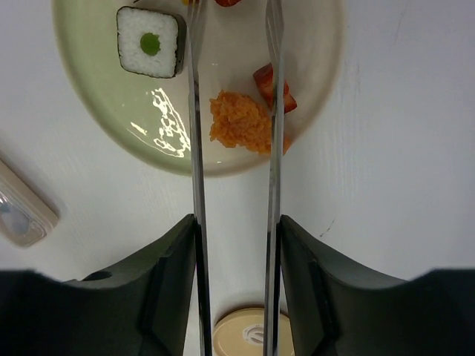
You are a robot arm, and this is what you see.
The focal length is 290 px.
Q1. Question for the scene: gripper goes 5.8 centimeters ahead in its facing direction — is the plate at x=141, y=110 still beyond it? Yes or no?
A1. Yes.

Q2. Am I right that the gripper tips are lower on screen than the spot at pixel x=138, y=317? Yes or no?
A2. No.

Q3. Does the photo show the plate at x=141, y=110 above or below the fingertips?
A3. Above.

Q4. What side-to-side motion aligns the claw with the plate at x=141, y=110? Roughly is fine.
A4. Left: 8 centimeters.

